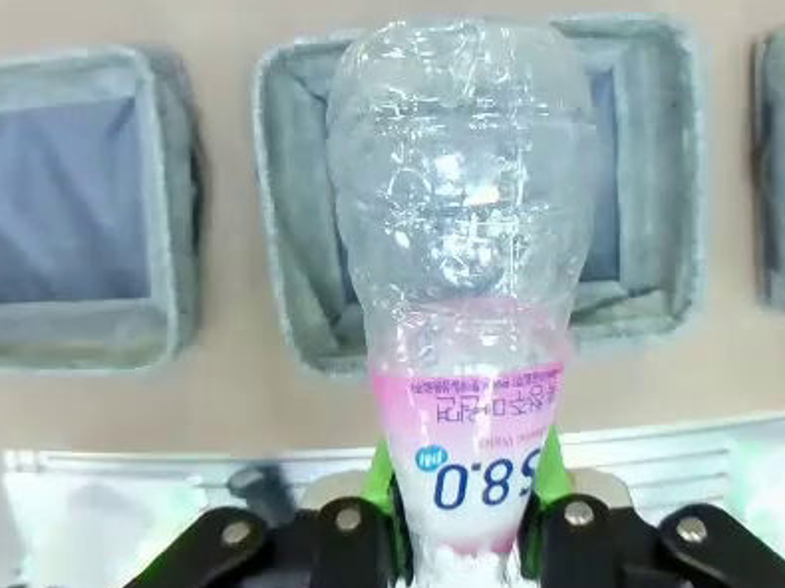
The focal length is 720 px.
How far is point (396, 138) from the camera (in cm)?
10.6
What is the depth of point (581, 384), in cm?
56.2
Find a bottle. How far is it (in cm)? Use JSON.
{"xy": [464, 134], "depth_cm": 10.5}
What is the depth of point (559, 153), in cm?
10.8
